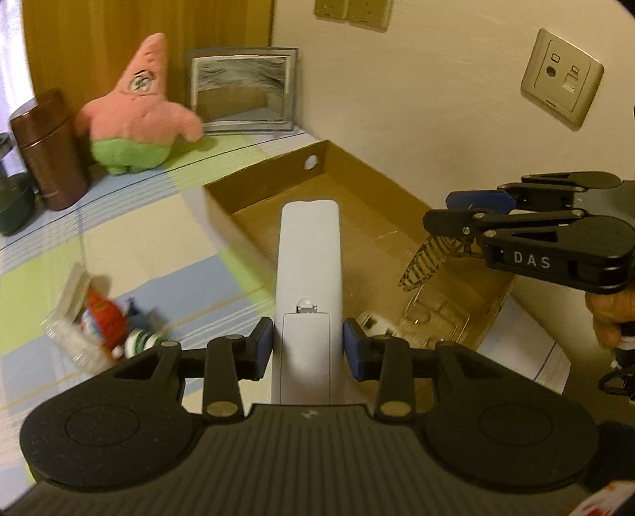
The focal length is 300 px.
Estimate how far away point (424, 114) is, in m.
0.36
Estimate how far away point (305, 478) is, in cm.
4.0
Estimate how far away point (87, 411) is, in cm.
4.6
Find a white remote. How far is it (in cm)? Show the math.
Position in the image: (309, 273)
Edges: (275, 302), (342, 302)
Span in pixels = 342 - 275 = 67 px
Physical span ≈ 3.6 cm
Distance = focal length * physical span / span in pixels = 300 * 3.6 / 67 = 16.1 cm
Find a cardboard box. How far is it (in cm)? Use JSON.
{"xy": [356, 190], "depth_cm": 43.9}
